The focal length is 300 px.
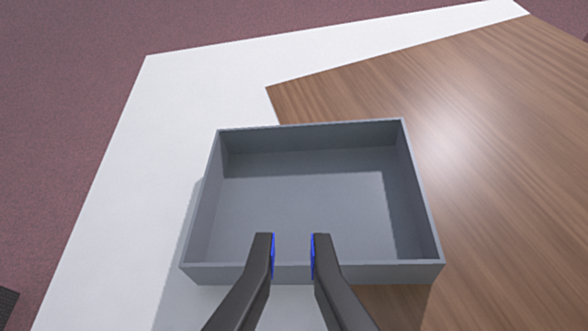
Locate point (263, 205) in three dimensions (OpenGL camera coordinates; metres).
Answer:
(-0.029, -0.037, -0.284)

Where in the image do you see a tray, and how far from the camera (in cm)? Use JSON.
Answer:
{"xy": [314, 194], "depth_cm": 28.5}

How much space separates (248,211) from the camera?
0.28 metres

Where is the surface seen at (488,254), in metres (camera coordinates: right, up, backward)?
(0.149, -0.068, -0.234)

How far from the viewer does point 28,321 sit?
3.898 ft

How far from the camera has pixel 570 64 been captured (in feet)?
1.19

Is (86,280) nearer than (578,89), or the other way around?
(86,280)

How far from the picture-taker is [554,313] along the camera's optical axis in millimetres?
205

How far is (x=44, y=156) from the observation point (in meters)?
1.81

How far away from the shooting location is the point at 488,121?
12.64 inches

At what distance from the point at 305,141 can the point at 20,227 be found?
5.968ft

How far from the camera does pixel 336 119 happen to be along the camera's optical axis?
351 mm

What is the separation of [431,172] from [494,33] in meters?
0.28

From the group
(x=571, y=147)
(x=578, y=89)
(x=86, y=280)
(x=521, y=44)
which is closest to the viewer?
(x=86, y=280)

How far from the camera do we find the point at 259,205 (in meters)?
0.28

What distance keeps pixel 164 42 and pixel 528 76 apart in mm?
2750

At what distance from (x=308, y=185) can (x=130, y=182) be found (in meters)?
0.19

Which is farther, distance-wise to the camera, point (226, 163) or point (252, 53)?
point (252, 53)
